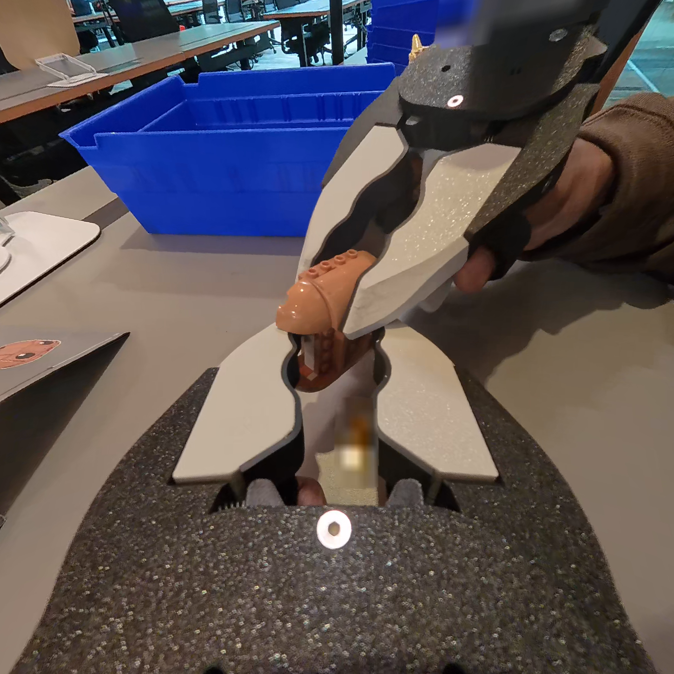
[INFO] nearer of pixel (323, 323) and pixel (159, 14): Pixel (323, 323)
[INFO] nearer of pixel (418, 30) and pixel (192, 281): Pixel (192, 281)
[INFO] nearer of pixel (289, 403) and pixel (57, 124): Pixel (289, 403)
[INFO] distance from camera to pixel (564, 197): 15 centimetres
